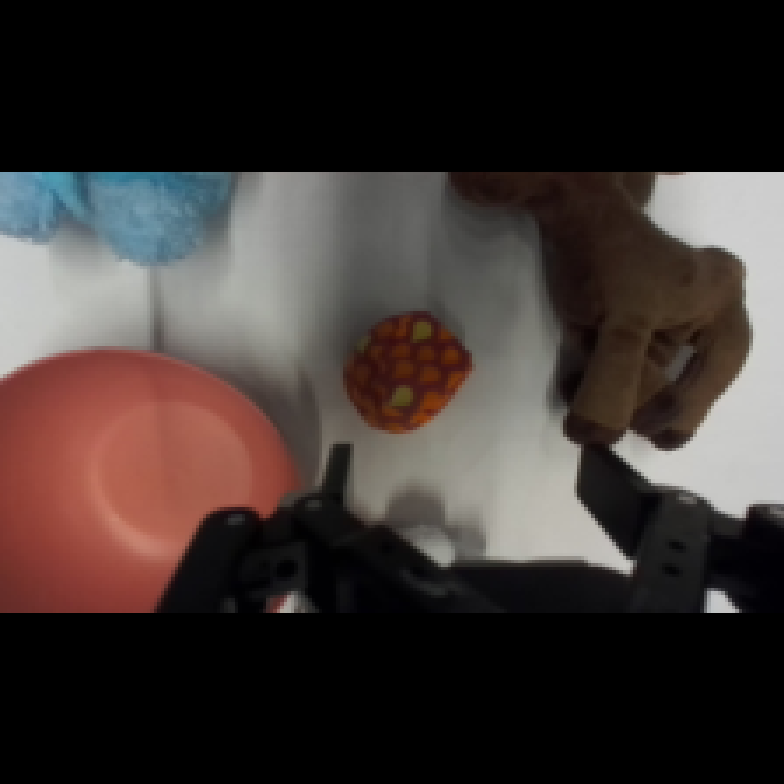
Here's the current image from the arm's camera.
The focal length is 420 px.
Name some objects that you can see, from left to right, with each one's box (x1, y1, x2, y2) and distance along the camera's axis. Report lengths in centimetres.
- blue plush toy: [0, 172, 231, 266]; 17.5 cm
- red bowl: [0, 350, 298, 612]; 26.1 cm
- orange patterned ball: [346, 312, 472, 434]; 22.5 cm
- brown plush toy: [452, 172, 752, 448]; 22.2 cm

